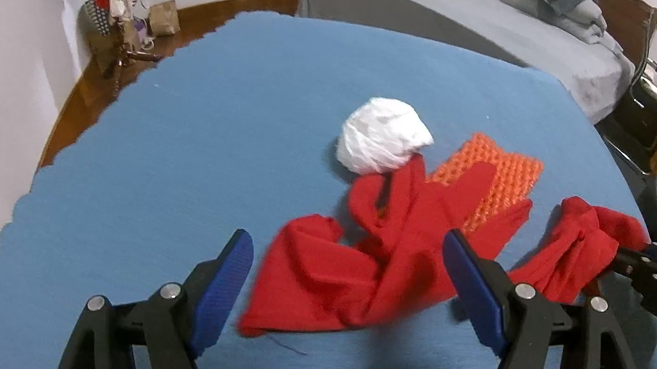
The gripper's maximum opening is 20mm. Is the white crumpled wad narrow enough to go between the fingers? (Y/N) Answer: N
If you start at the red cloth at x=384, y=256 and move toward the white crumpled wad in the picture, do you go down or up? Answer: up
